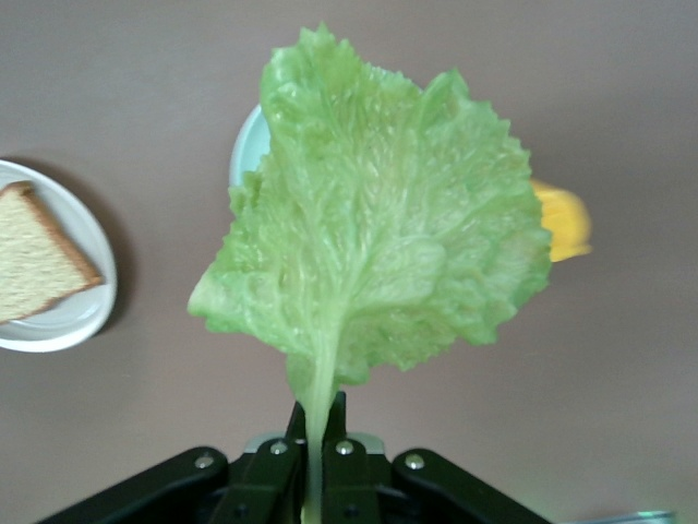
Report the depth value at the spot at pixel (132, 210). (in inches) 16.1
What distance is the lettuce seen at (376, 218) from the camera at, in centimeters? 13.9
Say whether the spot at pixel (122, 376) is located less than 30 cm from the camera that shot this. no
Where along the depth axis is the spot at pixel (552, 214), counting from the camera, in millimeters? 250
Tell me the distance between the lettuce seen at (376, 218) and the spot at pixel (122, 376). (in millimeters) 460
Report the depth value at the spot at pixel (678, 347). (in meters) 0.458
